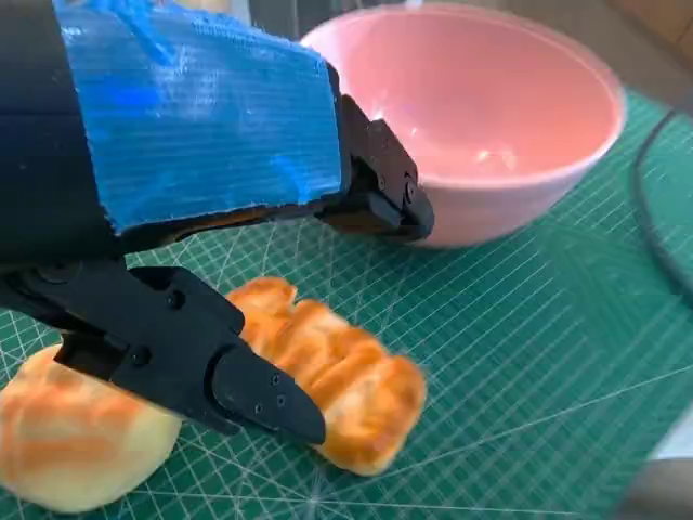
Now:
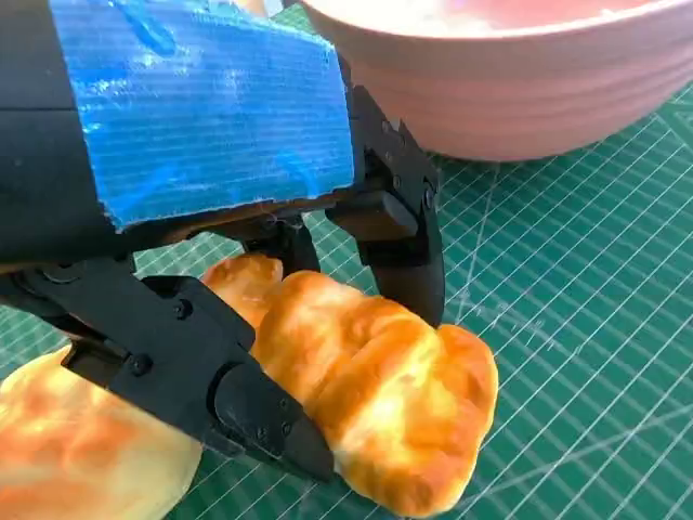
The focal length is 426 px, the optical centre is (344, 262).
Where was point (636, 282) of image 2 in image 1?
[495, 343]
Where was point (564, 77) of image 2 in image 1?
[458, 206]
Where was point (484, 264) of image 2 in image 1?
[395, 317]
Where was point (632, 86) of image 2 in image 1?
[500, 216]
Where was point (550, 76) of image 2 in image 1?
[450, 204]
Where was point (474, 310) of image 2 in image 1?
hidden
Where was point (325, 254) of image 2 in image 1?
hidden
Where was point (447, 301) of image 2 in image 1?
hidden
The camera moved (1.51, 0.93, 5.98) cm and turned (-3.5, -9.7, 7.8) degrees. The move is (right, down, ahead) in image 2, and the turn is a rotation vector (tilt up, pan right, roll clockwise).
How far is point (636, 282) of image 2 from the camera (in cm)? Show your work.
Same point in image 1: (495, 343)
Lens distortion: small
Corrected for the turn = (495, 343) rotated by (3.5, 9.7, -7.8) degrees = (589, 294)
Parallax in x = 589 - 636 = -47 px
Pixels from centre = 589 - 344 = 245 px
Depth = (focal length * move right - pixels from centre * move ahead) / parallax = (426 * 1.51 - 245 * 5.98) / (-47) = (643.26 - 1465.1) / (-47) = -821.84 / (-47) = 17.5 cm
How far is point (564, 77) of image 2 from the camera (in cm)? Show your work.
Same point in image 1: (458, 206)
Lens distortion: small
Corrected for the turn = (458, 206) rotated by (3.5, 9.7, -7.8) degrees = (530, 154)
Parallax in y = 154 - 77 = 77 px
Pixels from centre = 154 - 262 = -108 px
Depth = (focal length * move down - pixels from centre * move ahead) / parallax = (426 * 0.93 - (-108) * 5.98) / 77 = (396.18 - (-645.84)) / 77 = 1042.02 / 77 = 13.5 cm
